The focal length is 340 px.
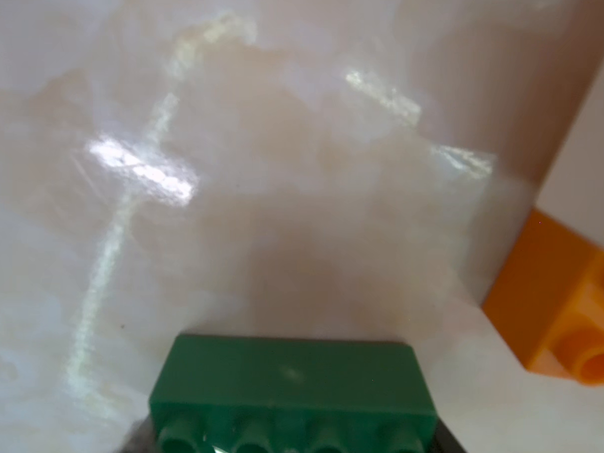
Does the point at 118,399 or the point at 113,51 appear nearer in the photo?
the point at 113,51

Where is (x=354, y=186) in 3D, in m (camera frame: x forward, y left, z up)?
(0.075, -0.011, 0.008)

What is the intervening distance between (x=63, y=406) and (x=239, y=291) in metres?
0.070

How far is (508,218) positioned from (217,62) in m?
0.070

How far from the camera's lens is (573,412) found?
0.342 ft

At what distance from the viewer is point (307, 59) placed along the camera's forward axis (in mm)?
65

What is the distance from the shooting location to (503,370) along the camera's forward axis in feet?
0.318

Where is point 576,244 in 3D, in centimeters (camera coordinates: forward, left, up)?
(6.4, -5.0, -0.3)

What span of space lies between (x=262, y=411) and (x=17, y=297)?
0.069 meters

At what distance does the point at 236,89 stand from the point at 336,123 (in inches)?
0.84

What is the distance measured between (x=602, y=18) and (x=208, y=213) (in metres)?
0.083

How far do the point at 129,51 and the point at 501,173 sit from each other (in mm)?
79

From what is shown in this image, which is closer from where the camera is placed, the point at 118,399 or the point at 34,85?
the point at 34,85

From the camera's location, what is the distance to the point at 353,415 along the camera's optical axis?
0.071 m

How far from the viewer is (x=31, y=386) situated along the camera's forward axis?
0.312ft

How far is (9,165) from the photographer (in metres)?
0.070

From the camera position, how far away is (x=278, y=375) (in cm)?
7.8

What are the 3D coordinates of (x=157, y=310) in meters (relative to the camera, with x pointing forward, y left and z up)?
(0.086, 0.038, -0.021)

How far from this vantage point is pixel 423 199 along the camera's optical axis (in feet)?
0.251

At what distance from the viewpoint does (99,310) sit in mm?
85

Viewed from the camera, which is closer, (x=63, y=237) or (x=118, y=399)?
(x=63, y=237)
